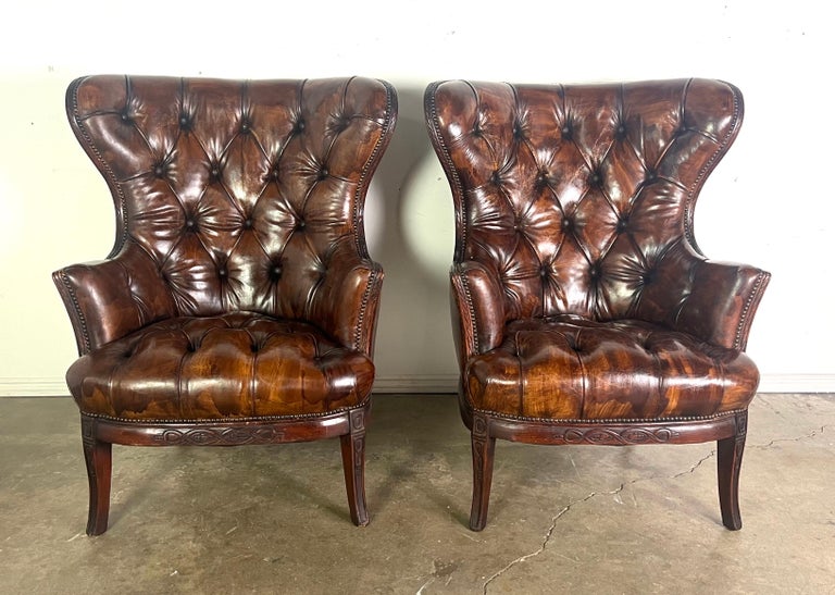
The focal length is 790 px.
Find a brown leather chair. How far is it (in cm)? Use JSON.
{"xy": [226, 265], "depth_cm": 204.3}
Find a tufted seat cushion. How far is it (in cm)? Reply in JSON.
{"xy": [221, 371], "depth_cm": 164.1}
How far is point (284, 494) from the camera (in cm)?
192.6
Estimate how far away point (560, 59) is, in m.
2.27
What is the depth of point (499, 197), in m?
2.02
